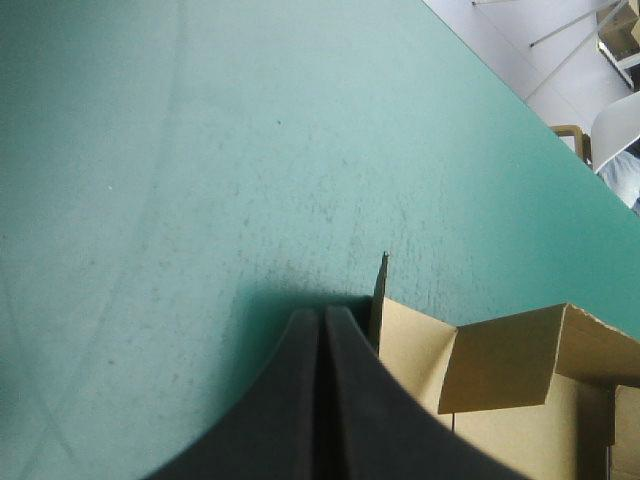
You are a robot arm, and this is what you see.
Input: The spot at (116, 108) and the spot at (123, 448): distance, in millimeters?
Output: 177 mm
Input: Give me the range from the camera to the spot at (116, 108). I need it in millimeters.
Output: 278 mm
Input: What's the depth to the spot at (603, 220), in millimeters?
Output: 718 mm
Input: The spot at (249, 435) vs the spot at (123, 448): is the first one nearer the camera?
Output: yes
